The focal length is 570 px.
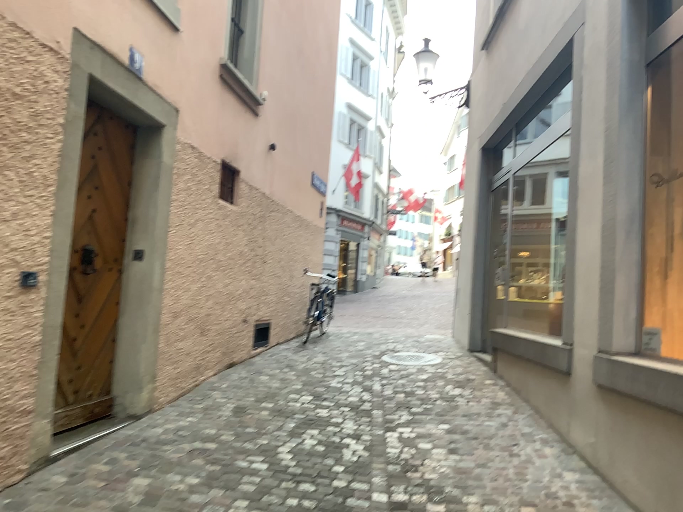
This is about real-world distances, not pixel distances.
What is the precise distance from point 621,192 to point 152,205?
3181 mm

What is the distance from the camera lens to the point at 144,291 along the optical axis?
13.5ft

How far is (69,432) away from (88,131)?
1921 mm

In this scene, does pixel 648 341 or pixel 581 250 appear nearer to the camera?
pixel 648 341

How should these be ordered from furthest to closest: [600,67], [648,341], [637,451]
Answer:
[600,67] → [648,341] → [637,451]

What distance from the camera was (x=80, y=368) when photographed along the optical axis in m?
3.65

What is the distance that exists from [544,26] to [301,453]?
384 cm

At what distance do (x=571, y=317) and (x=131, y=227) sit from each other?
10.4 ft

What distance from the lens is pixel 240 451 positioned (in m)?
3.54

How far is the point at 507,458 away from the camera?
3.59 m

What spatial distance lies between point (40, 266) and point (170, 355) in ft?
5.84

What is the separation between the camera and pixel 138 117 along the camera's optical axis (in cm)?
411

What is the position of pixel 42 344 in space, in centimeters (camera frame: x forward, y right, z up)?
(292, -151, -45)

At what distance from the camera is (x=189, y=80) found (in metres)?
4.61

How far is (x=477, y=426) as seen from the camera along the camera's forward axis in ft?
13.9

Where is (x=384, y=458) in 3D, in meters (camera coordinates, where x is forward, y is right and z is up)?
(3.58, 0.30, -1.27)

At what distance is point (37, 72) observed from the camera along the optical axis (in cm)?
282

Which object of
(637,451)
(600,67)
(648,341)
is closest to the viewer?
(637,451)

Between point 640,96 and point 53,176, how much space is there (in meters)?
3.38

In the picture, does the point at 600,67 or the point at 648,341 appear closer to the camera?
the point at 648,341

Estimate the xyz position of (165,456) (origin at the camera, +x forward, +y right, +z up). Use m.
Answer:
(3.36, -1.01, -1.18)

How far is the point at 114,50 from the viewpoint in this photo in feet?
11.5
